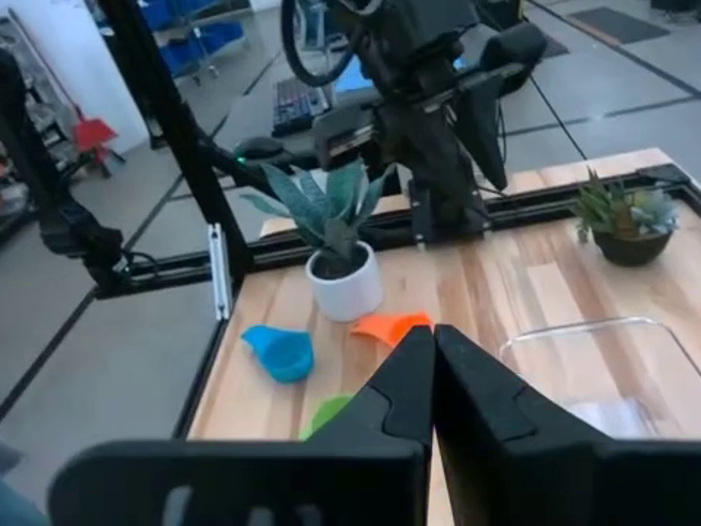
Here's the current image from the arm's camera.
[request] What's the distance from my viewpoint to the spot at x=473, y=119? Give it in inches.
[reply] Roughly 13.3 inches.
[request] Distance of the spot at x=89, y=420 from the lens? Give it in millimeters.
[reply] The depth is 1908 millimeters.
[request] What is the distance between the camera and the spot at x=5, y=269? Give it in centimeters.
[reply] 327.4 centimeters, roughly.
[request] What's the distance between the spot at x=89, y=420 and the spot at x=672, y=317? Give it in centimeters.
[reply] That's roughly 203.3 centimeters.
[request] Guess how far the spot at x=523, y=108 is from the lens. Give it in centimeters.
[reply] Estimated at 342.2 centimeters.
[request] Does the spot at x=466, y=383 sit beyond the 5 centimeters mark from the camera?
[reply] yes
